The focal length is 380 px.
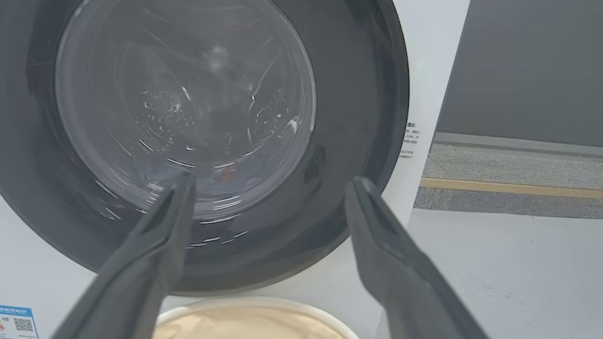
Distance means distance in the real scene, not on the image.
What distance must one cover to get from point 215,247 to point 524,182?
1.315 m

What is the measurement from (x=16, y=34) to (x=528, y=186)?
1557 mm

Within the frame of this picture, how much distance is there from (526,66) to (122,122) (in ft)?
5.528

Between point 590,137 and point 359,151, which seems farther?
point 590,137

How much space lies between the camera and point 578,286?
1.090m

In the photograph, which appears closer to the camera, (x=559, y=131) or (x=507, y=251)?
(x=507, y=251)

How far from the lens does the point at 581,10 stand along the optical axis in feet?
4.982

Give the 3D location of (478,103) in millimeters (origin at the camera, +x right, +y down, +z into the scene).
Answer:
(769, -286, 1662)

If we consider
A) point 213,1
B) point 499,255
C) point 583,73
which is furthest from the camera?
point 583,73

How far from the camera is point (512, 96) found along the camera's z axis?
167.7 cm

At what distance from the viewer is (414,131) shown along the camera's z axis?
498mm

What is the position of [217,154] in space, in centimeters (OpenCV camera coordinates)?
(-11.9, -2.1, 52.4)

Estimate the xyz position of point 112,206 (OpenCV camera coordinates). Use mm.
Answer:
(-259, 52, 497)

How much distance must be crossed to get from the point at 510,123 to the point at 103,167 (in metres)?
1.733

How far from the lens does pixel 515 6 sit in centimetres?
151.4

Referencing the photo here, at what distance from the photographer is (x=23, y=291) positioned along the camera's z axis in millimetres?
565

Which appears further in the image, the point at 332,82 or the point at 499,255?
the point at 499,255

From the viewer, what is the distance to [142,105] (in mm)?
495

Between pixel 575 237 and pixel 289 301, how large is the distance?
1.237 metres

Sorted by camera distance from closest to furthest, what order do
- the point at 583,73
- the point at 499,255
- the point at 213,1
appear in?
the point at 213,1, the point at 499,255, the point at 583,73

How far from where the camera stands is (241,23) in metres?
0.441

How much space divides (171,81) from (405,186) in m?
0.348

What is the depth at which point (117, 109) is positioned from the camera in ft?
1.617
